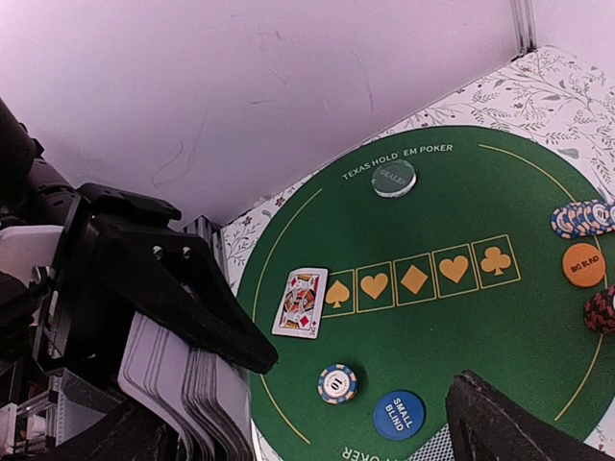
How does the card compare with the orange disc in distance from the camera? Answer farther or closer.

farther

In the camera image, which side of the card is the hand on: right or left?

right

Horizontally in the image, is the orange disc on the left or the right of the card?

right

